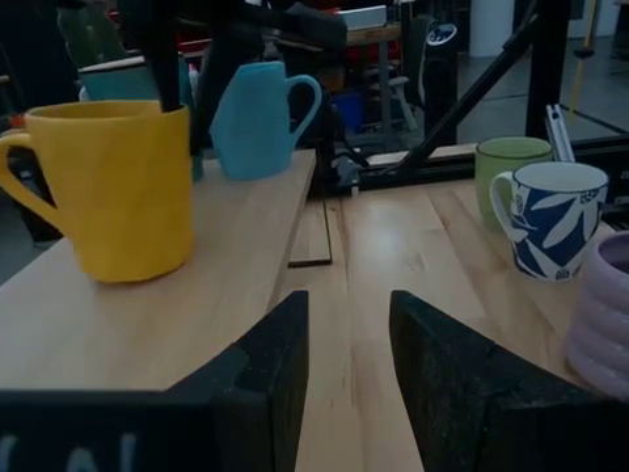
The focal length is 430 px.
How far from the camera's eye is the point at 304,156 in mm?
455

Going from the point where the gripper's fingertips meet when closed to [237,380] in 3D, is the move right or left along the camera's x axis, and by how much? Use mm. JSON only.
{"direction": "left", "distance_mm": 22}

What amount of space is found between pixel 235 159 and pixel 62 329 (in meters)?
0.230

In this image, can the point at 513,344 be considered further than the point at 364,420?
Yes

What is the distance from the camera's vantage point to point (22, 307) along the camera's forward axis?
0.788ft

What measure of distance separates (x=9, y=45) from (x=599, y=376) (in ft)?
13.512

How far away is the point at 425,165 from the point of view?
28.98 inches

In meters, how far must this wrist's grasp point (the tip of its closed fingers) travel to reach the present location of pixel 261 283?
0.134

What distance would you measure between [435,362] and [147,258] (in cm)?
21.2

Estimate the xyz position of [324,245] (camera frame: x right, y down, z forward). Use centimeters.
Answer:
(1.3, 1.3, 57.5)

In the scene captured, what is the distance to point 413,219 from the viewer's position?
610 millimetres

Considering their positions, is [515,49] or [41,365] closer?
[41,365]

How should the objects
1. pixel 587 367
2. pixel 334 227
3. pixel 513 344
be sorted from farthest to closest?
pixel 334 227 > pixel 513 344 > pixel 587 367

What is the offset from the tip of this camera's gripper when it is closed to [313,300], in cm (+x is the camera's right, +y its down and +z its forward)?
(-1.1, 5.1, 35.9)

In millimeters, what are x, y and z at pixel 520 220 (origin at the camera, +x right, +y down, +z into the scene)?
(209, -15, 427)

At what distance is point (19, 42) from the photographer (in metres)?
3.192

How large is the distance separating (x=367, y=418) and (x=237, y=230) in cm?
17.3

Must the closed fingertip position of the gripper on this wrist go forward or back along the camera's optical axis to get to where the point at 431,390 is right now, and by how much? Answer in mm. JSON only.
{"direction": "back", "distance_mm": 31}

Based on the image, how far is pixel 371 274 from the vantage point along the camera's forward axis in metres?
0.499

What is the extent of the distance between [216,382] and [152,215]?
0.200 metres

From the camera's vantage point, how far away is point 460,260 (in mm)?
500

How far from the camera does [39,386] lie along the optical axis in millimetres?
180

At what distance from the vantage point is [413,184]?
0.722 metres

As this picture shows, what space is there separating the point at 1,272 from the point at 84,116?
2.787 m

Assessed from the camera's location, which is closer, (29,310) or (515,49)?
(29,310)

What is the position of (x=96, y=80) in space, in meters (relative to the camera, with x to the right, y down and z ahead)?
(-0.182, -0.130, 0.354)

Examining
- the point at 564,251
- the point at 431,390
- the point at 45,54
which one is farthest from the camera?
the point at 45,54
